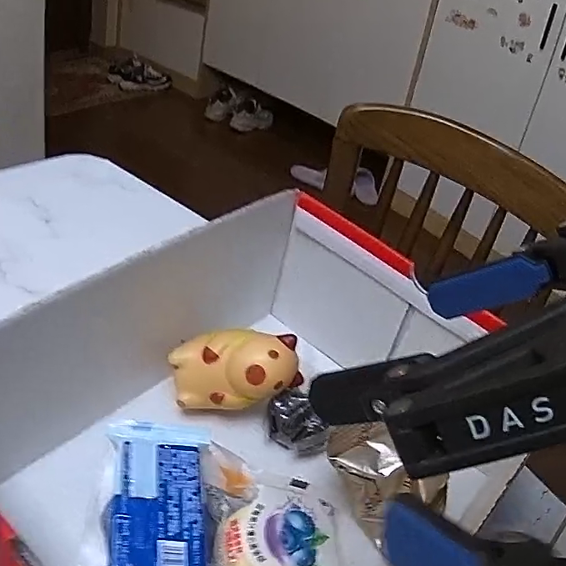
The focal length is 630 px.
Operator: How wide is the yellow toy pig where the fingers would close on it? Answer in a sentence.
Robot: That'd be about 1.9 in.
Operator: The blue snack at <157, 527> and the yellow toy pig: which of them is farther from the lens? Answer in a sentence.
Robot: That would be the yellow toy pig.
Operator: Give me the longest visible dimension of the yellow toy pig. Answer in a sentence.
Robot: It's about 2.9 in long.
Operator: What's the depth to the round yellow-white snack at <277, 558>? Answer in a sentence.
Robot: It's roughly 10.3 in from the lens.
